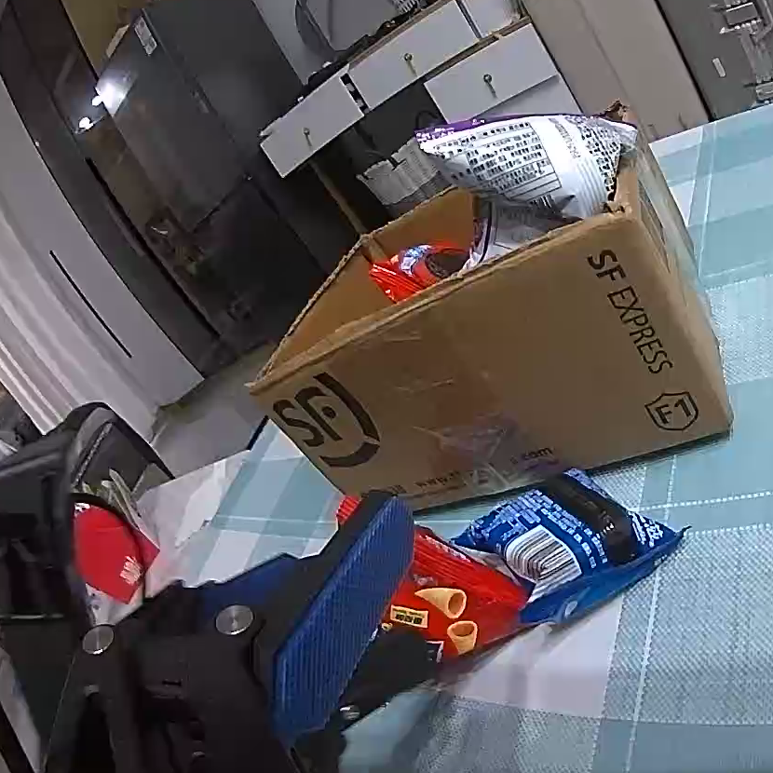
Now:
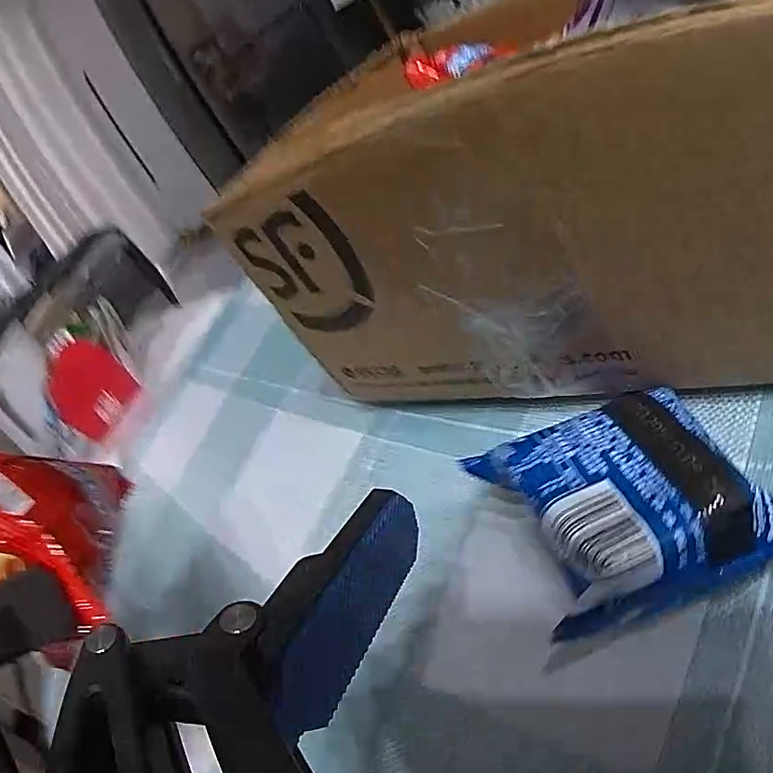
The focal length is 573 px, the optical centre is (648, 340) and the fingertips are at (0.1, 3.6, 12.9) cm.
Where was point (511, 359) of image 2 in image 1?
[477, 467]
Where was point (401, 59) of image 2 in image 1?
[366, 259]
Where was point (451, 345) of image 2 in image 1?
[435, 464]
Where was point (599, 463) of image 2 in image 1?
[535, 517]
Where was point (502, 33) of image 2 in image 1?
[435, 235]
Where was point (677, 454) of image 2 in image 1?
[581, 502]
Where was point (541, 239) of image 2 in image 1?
[477, 385]
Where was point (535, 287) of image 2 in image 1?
[481, 416]
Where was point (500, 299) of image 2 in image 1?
[460, 427]
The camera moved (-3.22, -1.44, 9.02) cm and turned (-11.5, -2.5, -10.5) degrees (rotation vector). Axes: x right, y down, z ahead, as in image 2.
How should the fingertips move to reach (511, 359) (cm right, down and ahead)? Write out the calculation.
Same point in image 1: (477, 467)
Lens distortion: too large to triangulate
Estimated depth ≈ 18.9 cm
Right of the camera = (x − centre x) × depth / focal length = (511 − 648) × 18.9 / 573 = -4.5 cm
Down from the camera = (y − centre y) × depth / focal length = (359 − 340) × 18.9 / 573 = 0.6 cm
Offset = (right, down, depth) − fingertips = (-4.5, 0.6, 18.9) − (0.1, 3.6, 12.9) = (-4.6, -3.0, 6.0) cm
Between the fingers? no
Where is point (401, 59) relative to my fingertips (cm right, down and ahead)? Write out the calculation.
Same point in image 1: (366, 259)
Lens distortion: too large to triangulate
Estimated depth ≈ 25.3 cm
Right of the camera ≈ -12.9 cm
Down from the camera ≈ -14.7 cm
Offset = (right, down, depth) − fingertips = (-12.9, -14.7, 25.3) − (0.1, 3.6, 12.9) = (-13.0, -18.3, 12.4) cm
Between the fingers? no
